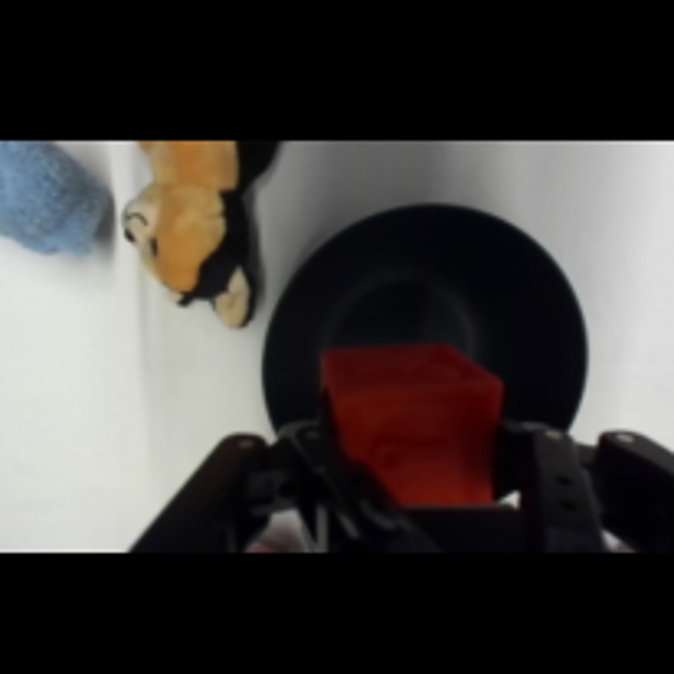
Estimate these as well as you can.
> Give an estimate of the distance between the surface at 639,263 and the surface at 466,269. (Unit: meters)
About 0.124m
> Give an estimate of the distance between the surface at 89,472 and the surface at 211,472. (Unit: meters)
About 0.247m
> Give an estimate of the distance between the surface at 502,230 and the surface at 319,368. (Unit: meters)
About 0.135m
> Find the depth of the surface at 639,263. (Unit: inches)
About 10.6in
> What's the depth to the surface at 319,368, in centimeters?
About 26.2cm
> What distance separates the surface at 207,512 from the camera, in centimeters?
About 8.3cm
